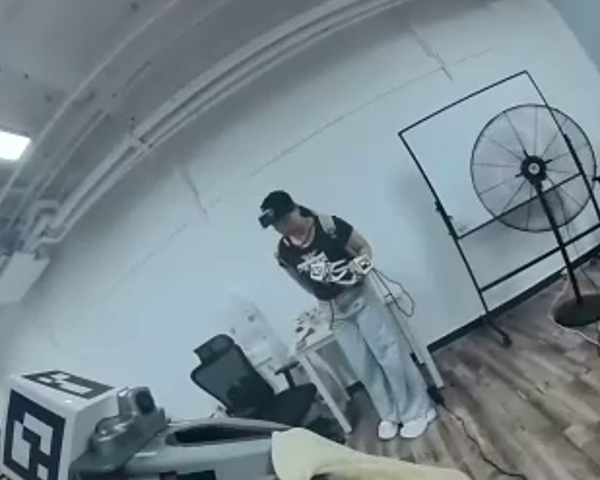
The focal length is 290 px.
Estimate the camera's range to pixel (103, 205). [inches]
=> 110.1 in
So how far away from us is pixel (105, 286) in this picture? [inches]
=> 107.7 in
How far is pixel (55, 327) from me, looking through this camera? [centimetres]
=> 282.4 cm
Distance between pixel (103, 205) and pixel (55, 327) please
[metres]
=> 1.601 m
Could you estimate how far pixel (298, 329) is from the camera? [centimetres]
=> 217.8 cm
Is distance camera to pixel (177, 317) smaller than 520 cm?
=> yes
